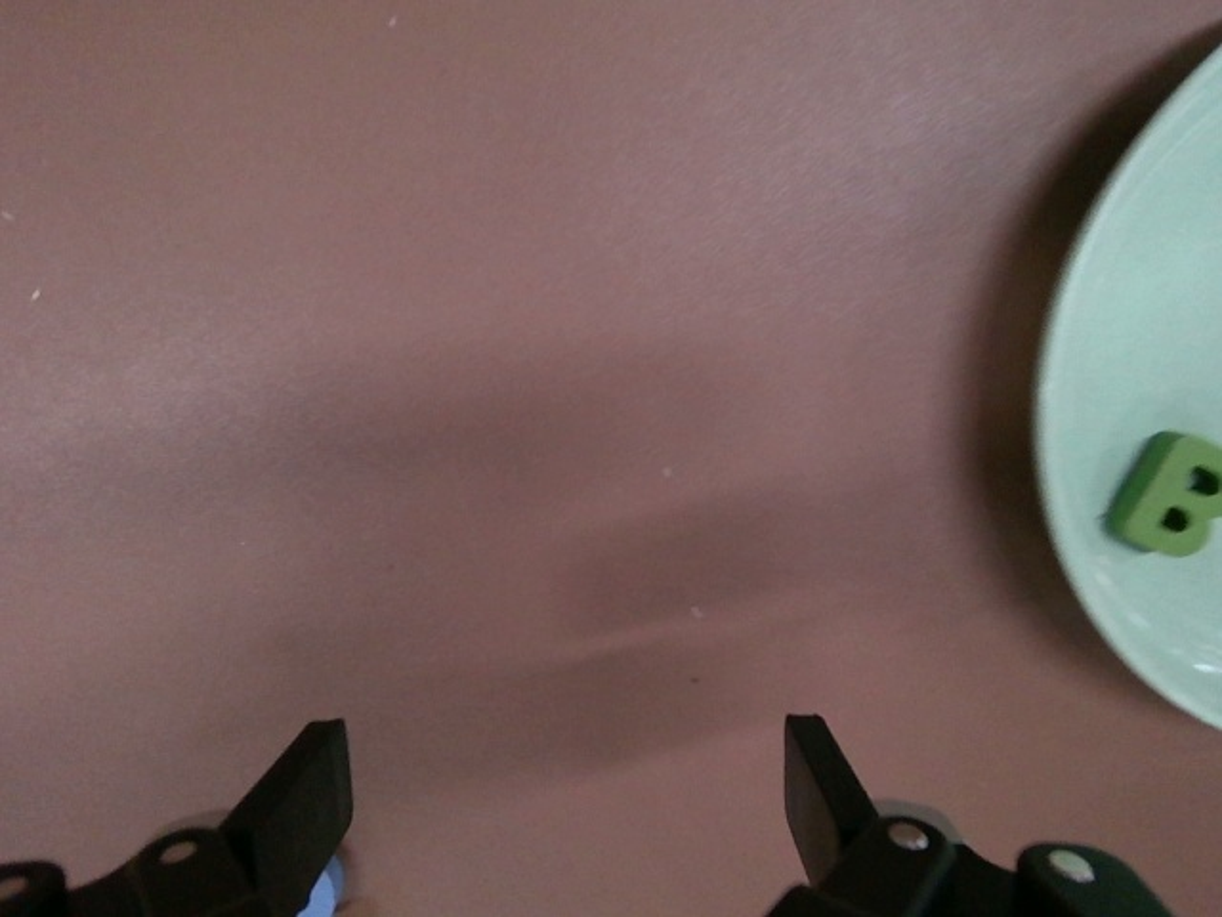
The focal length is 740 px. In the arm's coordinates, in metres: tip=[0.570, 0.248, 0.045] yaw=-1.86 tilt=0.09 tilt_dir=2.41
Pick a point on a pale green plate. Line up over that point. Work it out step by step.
Pale green plate: at (1131, 367)
Where the gripper would land: (582, 634)
Error right in the image ≈ 0.145 m
Error up in the image ≈ 0.075 m
Image right, in the arm's axes = (cos(yaw), sin(yaw)) = (cos(-1.86), sin(-1.86)) = (-0.285, -0.958)
Image up, in the arm's axes = (-sin(yaw), cos(yaw)) = (0.958, -0.285)
Move = error right × image right + error up × image up = 0.145 × (-0.285, -0.958) + 0.075 × (0.958, -0.285) = (0.031, -0.160) m
Goal = tip + move = (0.570, 0.248) + (0.031, -0.160) = (0.601, 0.088) m
Length of the move = √(0.031² + (-0.160)²) = 0.163 m
Lined up to begin with (within 0.02 m)? 0.163 ≥ 0.02, so no
